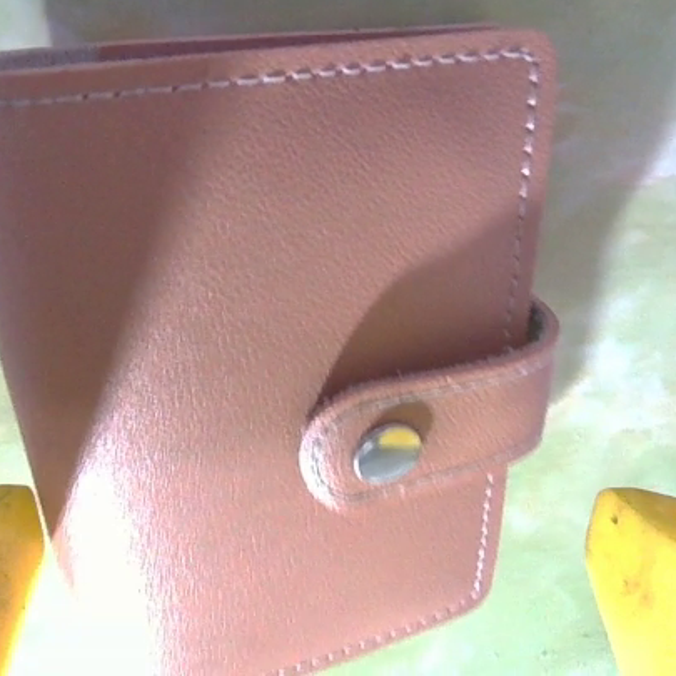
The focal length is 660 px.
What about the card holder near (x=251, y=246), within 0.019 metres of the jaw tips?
no
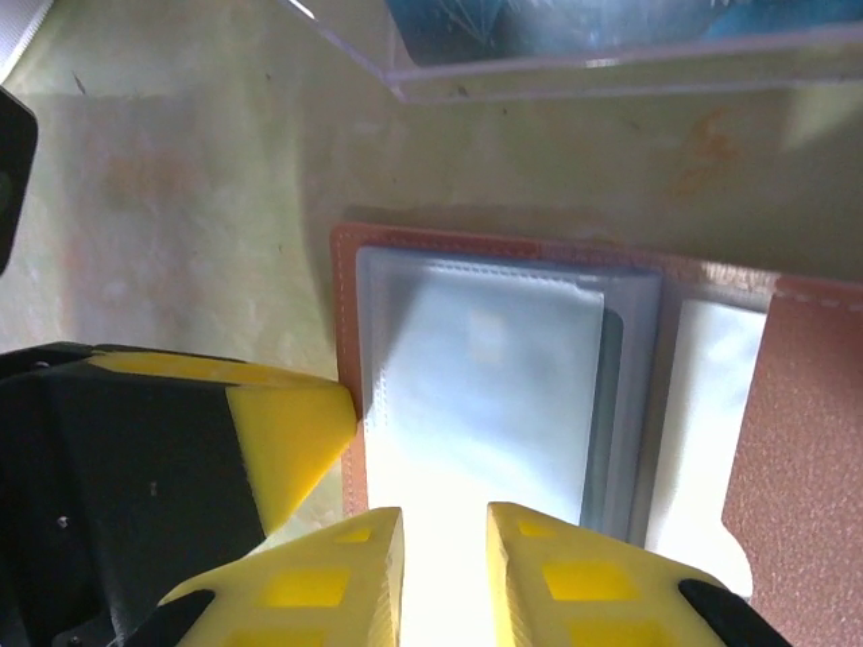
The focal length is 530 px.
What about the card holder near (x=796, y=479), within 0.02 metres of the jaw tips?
no
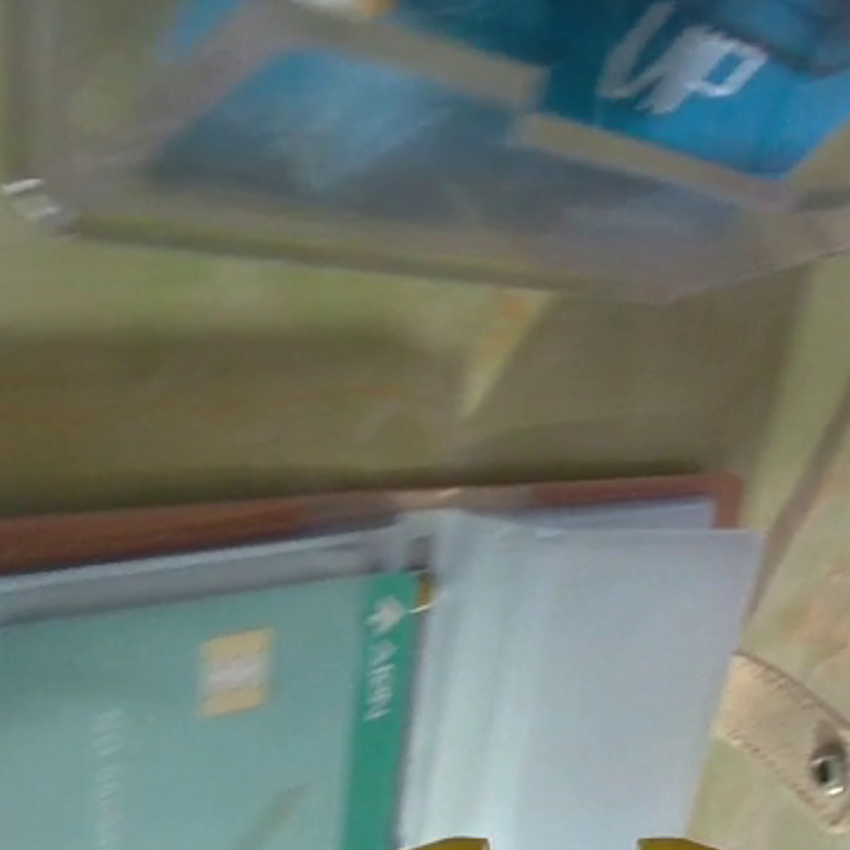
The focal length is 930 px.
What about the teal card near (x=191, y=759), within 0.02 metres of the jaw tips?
no
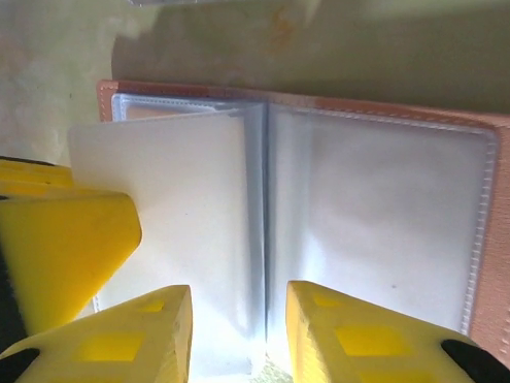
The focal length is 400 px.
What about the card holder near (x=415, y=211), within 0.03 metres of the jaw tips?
no
